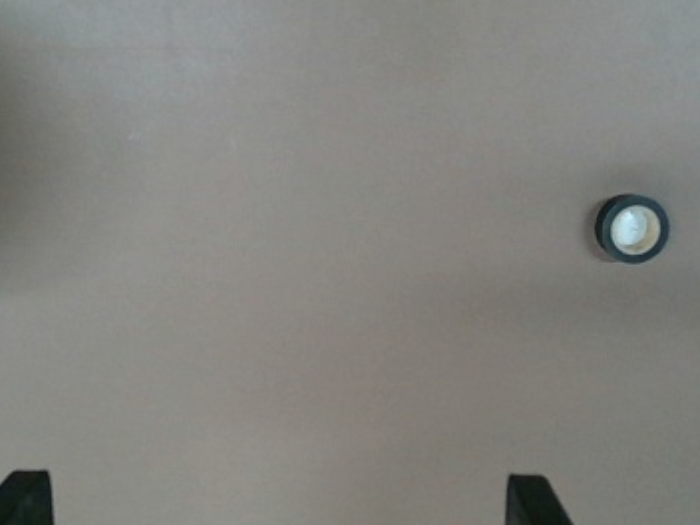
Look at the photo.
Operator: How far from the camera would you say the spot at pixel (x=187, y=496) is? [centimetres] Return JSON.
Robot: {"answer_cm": 67}
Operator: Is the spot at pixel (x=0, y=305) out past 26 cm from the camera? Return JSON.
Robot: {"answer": true}
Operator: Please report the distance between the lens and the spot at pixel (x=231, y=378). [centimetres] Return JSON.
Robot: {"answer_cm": 65}
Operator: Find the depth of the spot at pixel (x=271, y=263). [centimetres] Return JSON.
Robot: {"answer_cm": 62}
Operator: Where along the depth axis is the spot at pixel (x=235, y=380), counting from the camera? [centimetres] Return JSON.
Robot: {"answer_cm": 65}
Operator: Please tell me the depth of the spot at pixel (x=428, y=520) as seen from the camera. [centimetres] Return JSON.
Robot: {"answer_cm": 67}
